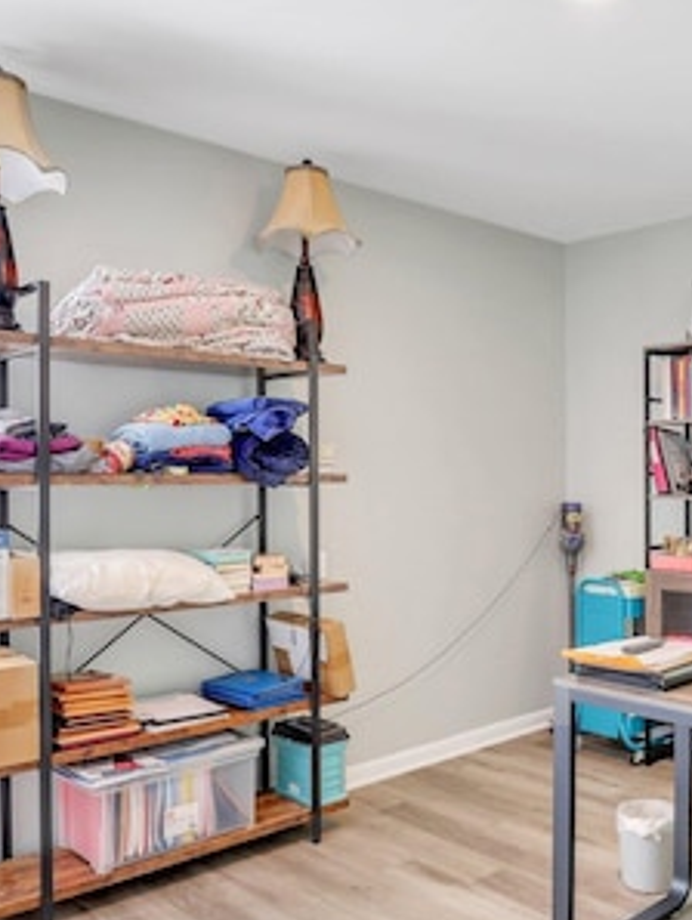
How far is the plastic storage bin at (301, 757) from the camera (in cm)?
345.9
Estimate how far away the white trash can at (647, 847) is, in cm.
290.2
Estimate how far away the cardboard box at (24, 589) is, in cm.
270.3
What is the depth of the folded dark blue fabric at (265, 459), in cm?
324.4
